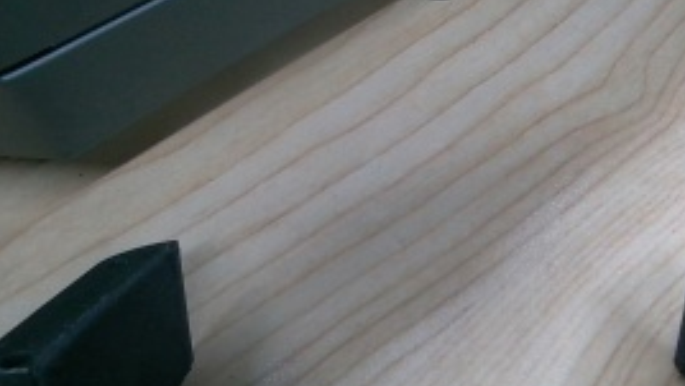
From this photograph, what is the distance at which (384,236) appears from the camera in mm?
97

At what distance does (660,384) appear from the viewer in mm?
82

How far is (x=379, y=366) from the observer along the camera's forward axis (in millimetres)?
85

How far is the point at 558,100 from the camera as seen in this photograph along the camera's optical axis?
11.1 centimetres

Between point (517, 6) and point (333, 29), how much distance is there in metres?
0.042

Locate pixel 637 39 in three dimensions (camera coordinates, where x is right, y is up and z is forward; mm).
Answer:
(65, 34, 121)

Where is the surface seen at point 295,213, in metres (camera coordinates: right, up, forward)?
(-0.008, -0.004, 0.100)

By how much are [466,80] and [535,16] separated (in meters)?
0.026

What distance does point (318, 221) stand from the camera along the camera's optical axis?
0.099 metres

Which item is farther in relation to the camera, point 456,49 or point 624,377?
point 456,49

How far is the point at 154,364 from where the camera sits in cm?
6.5

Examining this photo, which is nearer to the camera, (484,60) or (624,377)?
(624,377)

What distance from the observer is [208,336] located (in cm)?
8.8

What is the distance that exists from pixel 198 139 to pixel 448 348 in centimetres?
6.1

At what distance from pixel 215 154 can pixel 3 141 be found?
3.4 centimetres

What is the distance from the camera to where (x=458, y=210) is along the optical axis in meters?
0.099

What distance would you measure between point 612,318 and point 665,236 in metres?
0.020

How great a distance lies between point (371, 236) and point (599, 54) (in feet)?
0.216

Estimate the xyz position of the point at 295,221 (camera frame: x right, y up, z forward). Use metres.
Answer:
(-0.008, -0.005, 0.099)

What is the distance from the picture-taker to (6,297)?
9.2 cm
